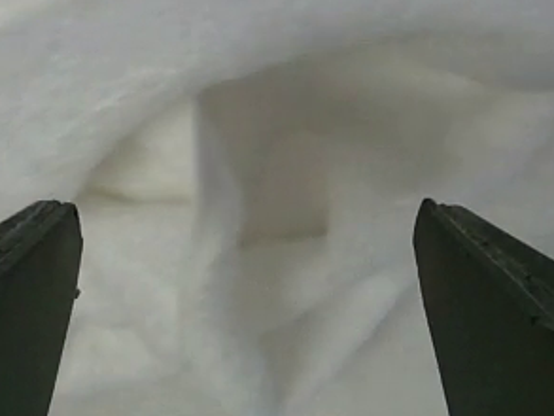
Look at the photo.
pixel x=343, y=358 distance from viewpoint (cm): 30
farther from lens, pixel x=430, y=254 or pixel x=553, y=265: pixel x=430, y=254
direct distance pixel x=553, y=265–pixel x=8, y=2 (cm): 25
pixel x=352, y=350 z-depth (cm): 30
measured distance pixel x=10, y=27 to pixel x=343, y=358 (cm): 19
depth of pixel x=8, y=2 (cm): 29
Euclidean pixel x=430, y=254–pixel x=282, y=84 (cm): 13
